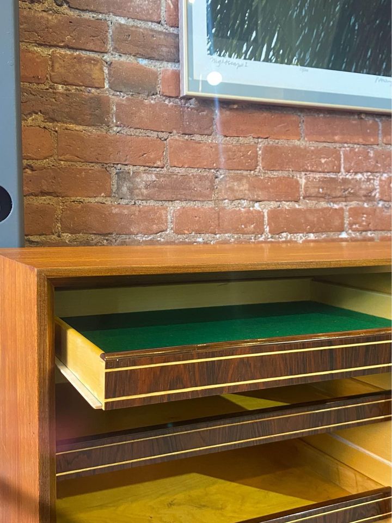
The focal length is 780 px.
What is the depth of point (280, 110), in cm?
158.7
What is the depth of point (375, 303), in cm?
133.5
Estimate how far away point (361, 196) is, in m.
1.687
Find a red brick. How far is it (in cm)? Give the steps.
Location: (113, 219)
Opposite edges: (61, 218), (166, 220)
Apparent span = √((166 - 61)² + (220 - 218)²) = 105 px
True span ≈ 20.0 cm
Distance = focal length · true span / apparent span = 780 · 20.0 / 105 = 148.6 cm
